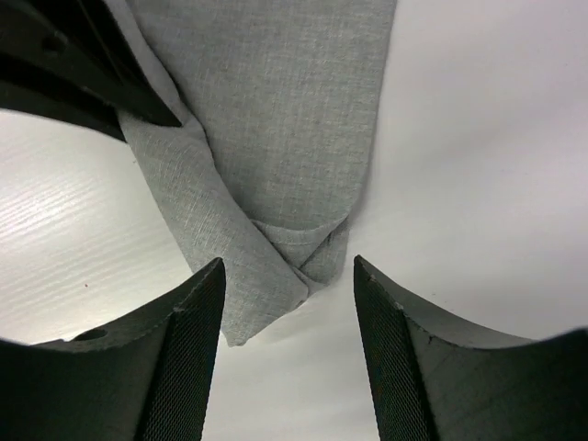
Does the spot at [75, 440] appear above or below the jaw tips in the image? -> below
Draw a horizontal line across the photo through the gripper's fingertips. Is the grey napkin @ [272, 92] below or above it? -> above
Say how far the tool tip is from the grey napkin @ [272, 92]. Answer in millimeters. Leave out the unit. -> 124
